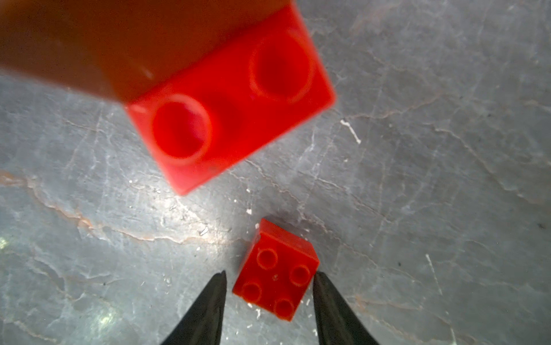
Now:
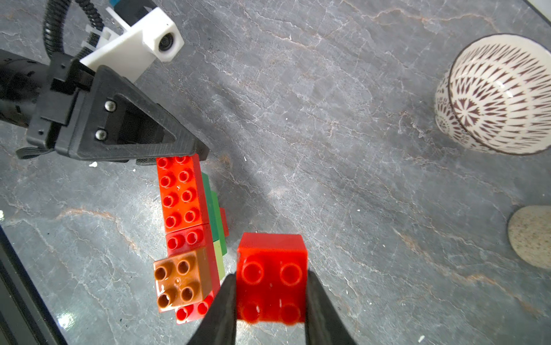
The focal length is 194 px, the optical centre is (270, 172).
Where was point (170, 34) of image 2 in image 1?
moved
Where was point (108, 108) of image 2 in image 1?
out of view
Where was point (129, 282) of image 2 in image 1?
[105, 294]
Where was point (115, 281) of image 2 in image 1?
[76, 299]
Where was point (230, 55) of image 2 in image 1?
out of view
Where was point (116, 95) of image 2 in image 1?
moved
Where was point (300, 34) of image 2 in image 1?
out of view
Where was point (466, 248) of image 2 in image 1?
out of view
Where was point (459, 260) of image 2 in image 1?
out of view
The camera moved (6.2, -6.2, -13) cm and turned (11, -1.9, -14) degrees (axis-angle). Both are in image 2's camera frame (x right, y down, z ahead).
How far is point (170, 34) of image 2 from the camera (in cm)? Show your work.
Same point in image 1: it moved, so can't triangulate
Depth by eye: about 19.2 cm
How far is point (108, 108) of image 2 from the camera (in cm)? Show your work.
Same point in image 1: out of view, so can't triangulate
Depth by eye: about 14.7 cm
